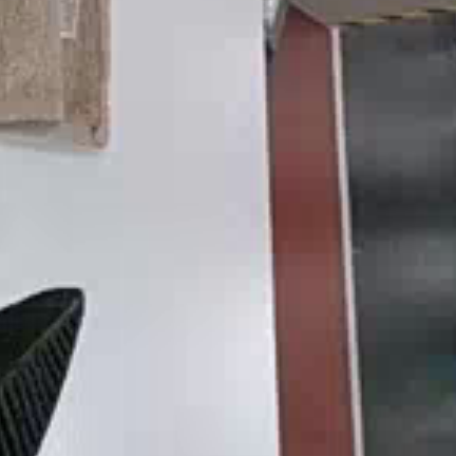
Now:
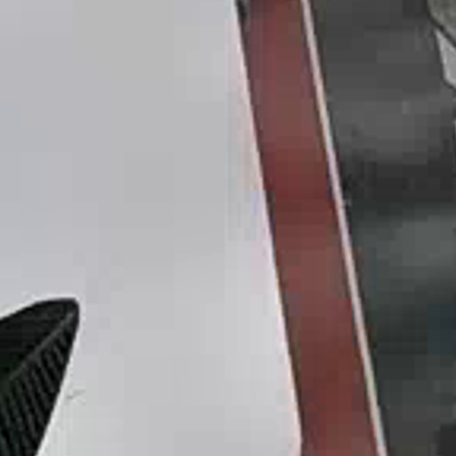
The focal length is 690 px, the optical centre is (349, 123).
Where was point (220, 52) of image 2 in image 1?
[244, 317]
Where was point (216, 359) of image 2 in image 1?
out of view
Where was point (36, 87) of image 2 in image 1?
out of view
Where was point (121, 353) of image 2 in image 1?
out of view
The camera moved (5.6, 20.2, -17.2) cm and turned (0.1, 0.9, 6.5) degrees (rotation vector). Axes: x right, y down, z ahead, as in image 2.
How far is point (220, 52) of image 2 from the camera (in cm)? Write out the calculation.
Same point in image 1: (244, 317)
Lens distortion: small
With the camera's turn undone = (244, 317) rotated by (-0.1, -0.9, -6.5) degrees = (256, 330)
Shift in y = 330 − 52 = 278 px
Pixels from centre = 330 − 123 = 207 px
Depth = (focal length × move down − pixels from centre × move ahead) / shift = (690 × 20.2 − 207 × (-17.2)) / 278 = (13938 − (-3560.4)) / 278 = 17498.4 / 278 = 62.9 cm
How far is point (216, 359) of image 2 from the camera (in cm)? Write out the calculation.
Same point in image 1: out of view, so can't triangulate
Depth ≈ 52.0 cm
